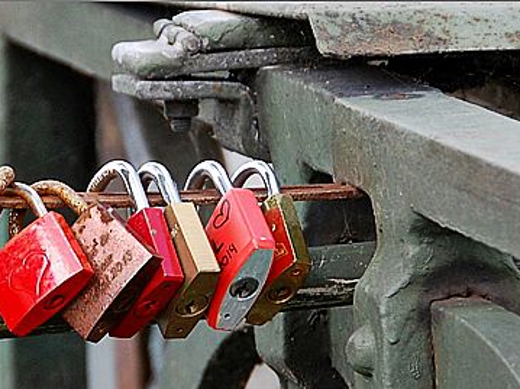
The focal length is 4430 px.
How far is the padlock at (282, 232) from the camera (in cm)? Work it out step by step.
Endpoints: (250, 160), (268, 323)
Actual span ~ 6.5 cm
Span in pixels = sqrt((268 - 250)**2 + (323 - 160)**2) = 164 px
Depth = focal length * actual span / span in pixels = 4430 * 6.5 / 164 = 175.6 cm
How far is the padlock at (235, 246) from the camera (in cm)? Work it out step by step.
Endpoints: (210, 159), (236, 330)
Actual span ~ 6.9 cm
Span in pixels = sqrt((236 - 210)**2 + (330 - 159)**2) = 173 px
Depth = focal length * actual span / span in pixels = 4430 * 6.9 / 173 = 176.7 cm
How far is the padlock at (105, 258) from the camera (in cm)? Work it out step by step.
Endpoints: (59, 181), (96, 342)
Actual span ~ 6.6 cm
Span in pixels = sqrt((96 - 59)**2 + (342 - 181)**2) = 165 px
Depth = focal length * actual span / span in pixels = 4430 * 6.6 / 165 = 177.2 cm
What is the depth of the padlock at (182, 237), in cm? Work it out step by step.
Endpoints: (159, 162), (181, 339)
Actual span ~ 7.1 cm
Span in pixels = sqrt((181 - 159)**2 + (339 - 162)**2) = 178 px
Depth = focal length * actual span / span in pixels = 4430 * 7.1 / 178 = 176.7 cm
